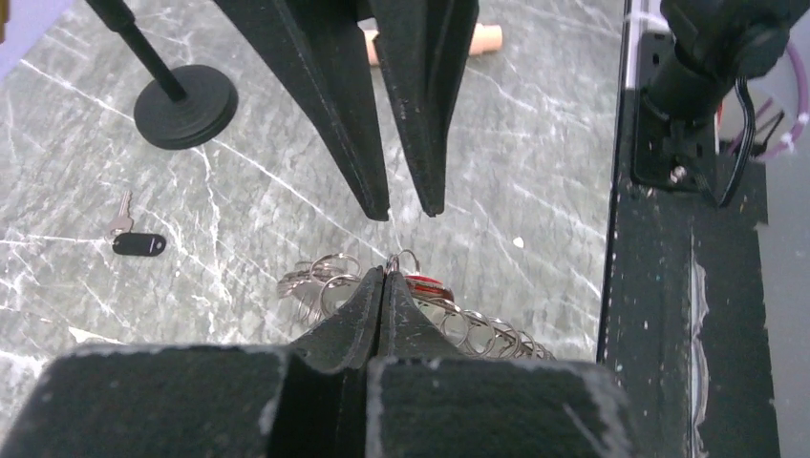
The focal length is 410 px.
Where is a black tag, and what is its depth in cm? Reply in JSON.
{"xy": [133, 243], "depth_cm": 38.0}
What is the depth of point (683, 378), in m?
0.301
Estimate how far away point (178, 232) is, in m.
0.388
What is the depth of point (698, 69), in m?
0.339
